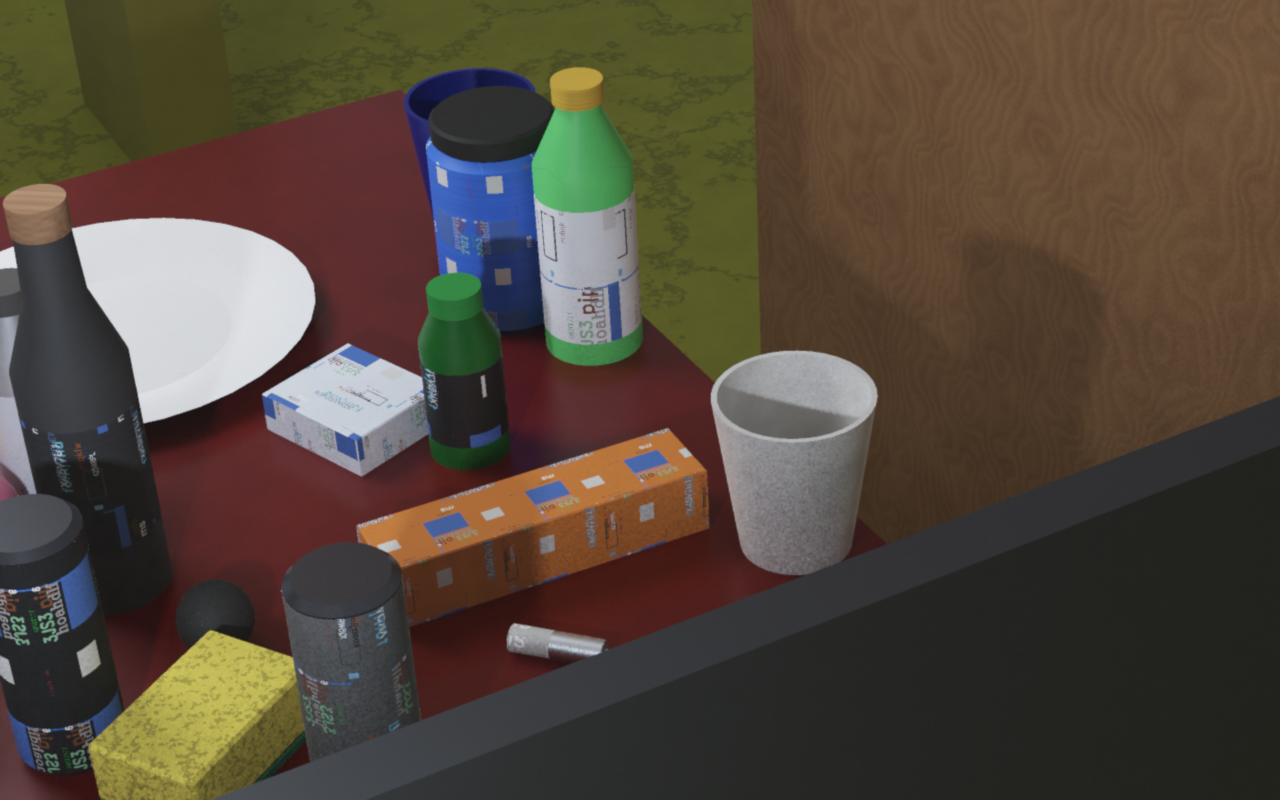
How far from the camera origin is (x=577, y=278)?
1.398 meters

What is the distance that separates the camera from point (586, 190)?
1365 millimetres

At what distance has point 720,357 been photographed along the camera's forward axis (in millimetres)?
2599

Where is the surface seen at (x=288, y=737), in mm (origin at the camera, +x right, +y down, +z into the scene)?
(-168, 161, 1144)

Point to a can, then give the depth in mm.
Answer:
(350, 646), 1040 mm

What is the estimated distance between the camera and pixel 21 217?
3.735 ft

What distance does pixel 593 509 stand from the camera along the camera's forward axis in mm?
1245

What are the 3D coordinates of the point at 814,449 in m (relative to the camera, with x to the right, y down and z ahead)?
(0.087, 0.025, 1.194)

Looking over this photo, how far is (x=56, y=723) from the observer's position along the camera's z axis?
1.126 metres

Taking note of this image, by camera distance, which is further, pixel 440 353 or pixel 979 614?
pixel 440 353

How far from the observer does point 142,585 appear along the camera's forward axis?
1.251 m

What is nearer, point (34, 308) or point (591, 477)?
point (34, 308)

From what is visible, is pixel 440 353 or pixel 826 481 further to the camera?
pixel 440 353

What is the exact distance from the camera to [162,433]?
4.567 feet

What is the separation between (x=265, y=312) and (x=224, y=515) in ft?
0.650

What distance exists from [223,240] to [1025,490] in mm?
604

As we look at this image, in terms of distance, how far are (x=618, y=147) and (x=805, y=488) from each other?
26.8cm

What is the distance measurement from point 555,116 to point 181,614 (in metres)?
0.366
